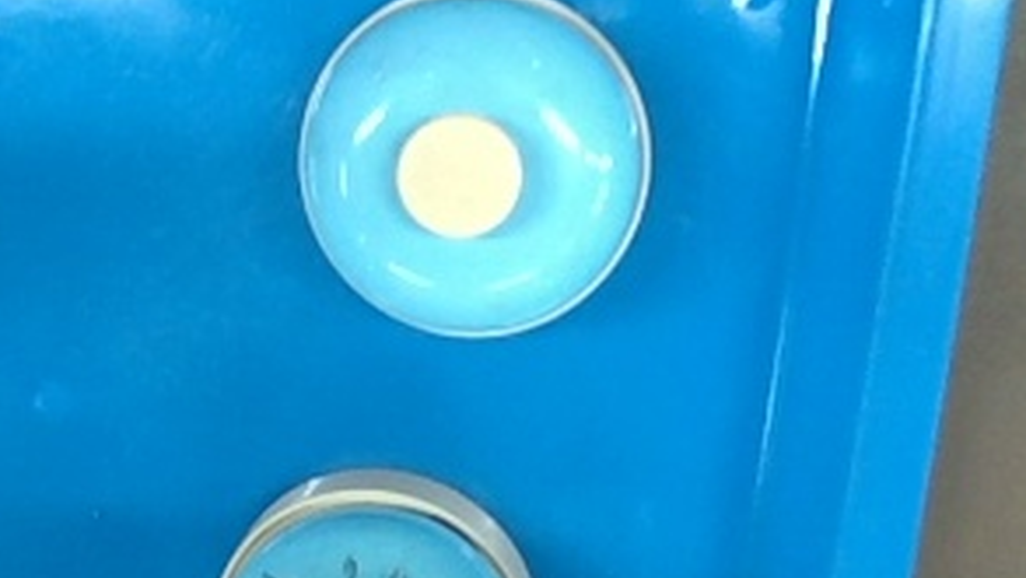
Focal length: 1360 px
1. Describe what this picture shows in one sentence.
A glossy blue surface with a raised edge holds a round light-blue object with a cream center, and another round, pale-rimmed object is partly cut off at the bottom of the view.
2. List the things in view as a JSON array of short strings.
["blue glossy surface with a raised edge", "round light-blue object with a cream disc at its center", "partly visible round object with a pale rim and dark markings", "grey-brown background surface"]
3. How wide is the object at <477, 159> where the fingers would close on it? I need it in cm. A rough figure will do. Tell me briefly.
Just about 6cm.
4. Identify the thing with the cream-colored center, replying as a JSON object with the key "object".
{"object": "round, shiny light-blue object with a thin pale rim, possibly a shallow dish or a dome"}
